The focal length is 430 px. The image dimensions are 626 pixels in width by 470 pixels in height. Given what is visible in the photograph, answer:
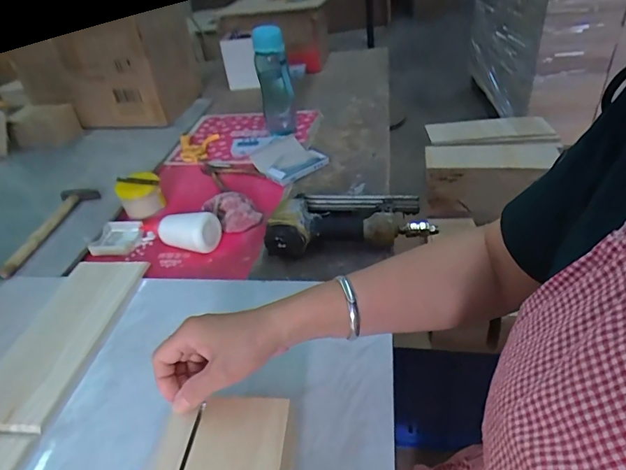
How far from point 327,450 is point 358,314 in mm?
142

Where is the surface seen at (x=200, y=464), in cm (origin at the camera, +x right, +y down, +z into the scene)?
(-9.2, 18.8, 34.9)

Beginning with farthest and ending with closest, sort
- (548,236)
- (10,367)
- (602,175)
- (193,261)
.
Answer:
1. (193,261)
2. (10,367)
3. (548,236)
4. (602,175)

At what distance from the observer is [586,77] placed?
5.730 feet

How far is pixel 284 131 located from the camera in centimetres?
104.7

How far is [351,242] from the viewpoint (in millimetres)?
643

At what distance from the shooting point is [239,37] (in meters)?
1.288

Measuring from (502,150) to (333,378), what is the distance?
71.5 cm

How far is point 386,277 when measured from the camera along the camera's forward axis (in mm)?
388

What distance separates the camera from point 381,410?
1.439 feet

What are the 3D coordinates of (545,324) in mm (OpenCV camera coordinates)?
(128, 49, 236)

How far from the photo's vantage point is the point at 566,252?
26.8 centimetres

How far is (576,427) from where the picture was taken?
0.606ft

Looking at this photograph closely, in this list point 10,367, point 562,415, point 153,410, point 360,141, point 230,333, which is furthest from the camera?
point 360,141

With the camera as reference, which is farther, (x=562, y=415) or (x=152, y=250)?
(x=152, y=250)

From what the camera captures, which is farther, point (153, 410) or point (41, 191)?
point (41, 191)

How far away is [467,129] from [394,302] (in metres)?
0.765

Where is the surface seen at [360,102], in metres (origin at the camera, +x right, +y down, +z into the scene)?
(0.128, -0.359, 1.158)

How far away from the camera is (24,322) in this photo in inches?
23.06

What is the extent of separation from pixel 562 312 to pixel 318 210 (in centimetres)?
50.9

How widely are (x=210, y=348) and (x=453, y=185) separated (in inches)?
28.45

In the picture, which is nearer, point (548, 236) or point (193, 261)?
point (548, 236)

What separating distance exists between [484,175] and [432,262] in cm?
64.0
